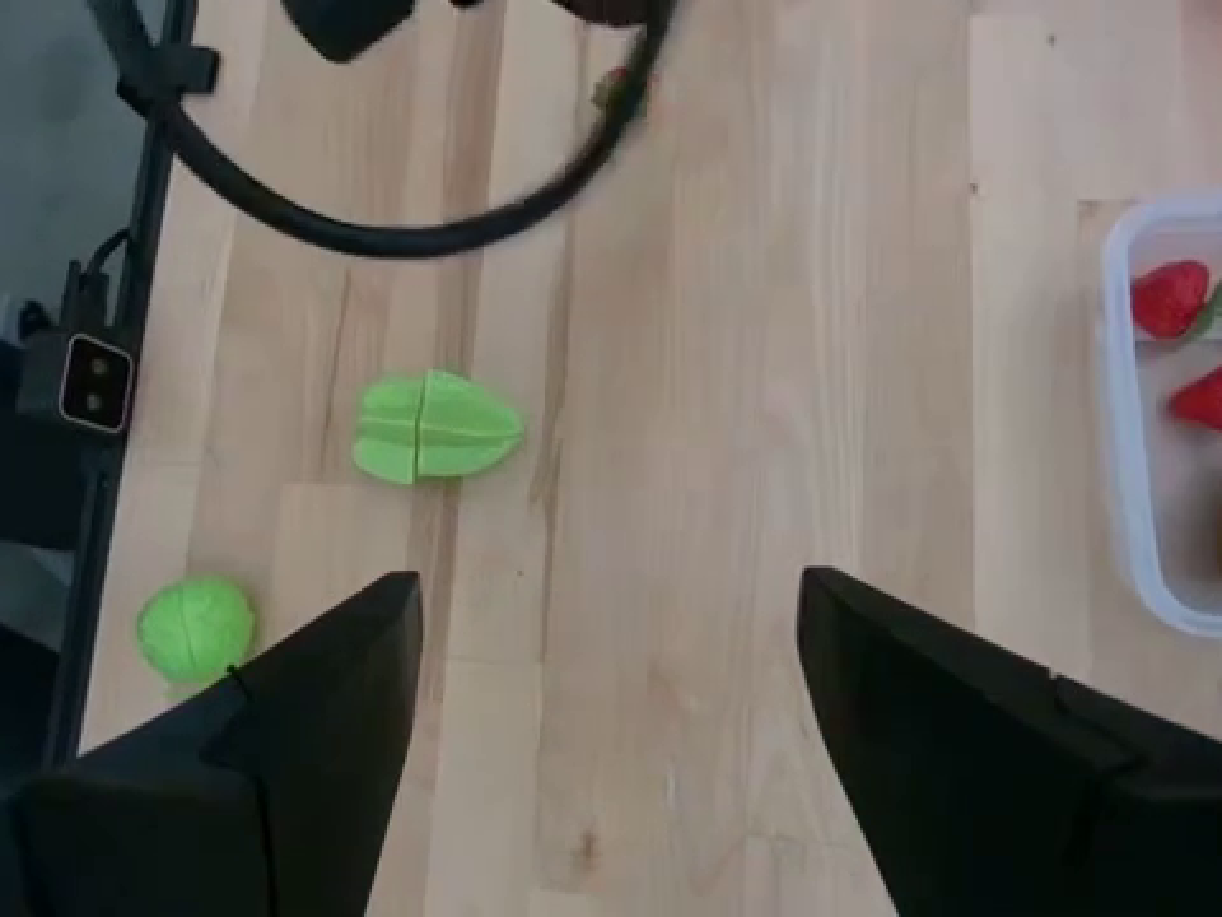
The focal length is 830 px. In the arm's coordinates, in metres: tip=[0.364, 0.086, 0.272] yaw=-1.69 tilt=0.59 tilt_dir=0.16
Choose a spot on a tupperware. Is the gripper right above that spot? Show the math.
Tupperware: pixel (1190, 523)
Where the gripper would land: (660, 627)
Gap right in the picture ≈ 0.226 m
Gap up in the picture ≈ 0.042 m
Picture right, in the arm's axes = (cos(yaw), sin(yaw)) = (cos(-1.69), sin(-1.69)) = (-0.119, -0.993)
Picture up, in the arm's axes = (-sin(yaw), cos(yaw)) = (0.993, -0.119)
Move = gap right * picture right + gap up * picture up = 0.226 * (-0.119, -0.993) + 0.042 * (0.993, -0.119) = (0.015, -0.229) m
Target = tip + move = (0.364, 0.086) + (0.015, -0.229) = (0.379, -0.143) m
Distance to move = sqrt(0.015^2 + (-0.229)^2) = 0.229 m
Lined up (within 0.02 m)? 0.229 >= 0.02, so no
